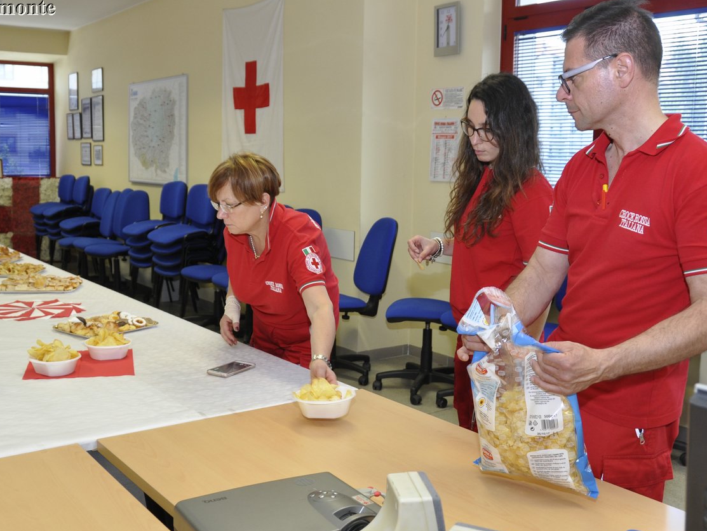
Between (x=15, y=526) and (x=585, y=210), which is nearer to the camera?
(x=15, y=526)

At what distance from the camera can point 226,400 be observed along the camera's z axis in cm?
198

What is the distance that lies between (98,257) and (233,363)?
593 centimetres

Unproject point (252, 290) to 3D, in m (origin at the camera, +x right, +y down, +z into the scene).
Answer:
(-0.34, 0.09, 2.50)

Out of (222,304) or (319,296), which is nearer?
(319,296)

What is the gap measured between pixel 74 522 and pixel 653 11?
382cm

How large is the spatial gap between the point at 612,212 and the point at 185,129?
6084 millimetres

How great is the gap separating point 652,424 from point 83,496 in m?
1.21

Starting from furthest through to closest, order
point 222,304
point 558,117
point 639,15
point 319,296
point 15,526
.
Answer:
point 222,304, point 558,117, point 319,296, point 639,15, point 15,526

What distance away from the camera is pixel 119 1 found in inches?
312

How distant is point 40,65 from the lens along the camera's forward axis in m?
10.4

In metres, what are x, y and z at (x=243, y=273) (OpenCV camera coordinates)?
(-0.38, 0.03, 2.53)

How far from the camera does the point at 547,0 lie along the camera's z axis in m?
4.53

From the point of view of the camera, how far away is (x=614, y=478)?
5.37 feet

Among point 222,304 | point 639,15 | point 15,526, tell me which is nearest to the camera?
point 15,526

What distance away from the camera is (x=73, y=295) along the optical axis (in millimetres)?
3393

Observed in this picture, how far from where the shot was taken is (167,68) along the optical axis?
7492 mm

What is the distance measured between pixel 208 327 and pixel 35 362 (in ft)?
13.1

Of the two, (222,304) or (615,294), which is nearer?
(615,294)

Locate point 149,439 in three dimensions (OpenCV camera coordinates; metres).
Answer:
(-0.47, 0.40, 1.69)

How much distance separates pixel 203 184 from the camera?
6639 millimetres

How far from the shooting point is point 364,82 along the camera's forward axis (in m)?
5.02

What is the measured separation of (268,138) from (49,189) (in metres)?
4.76
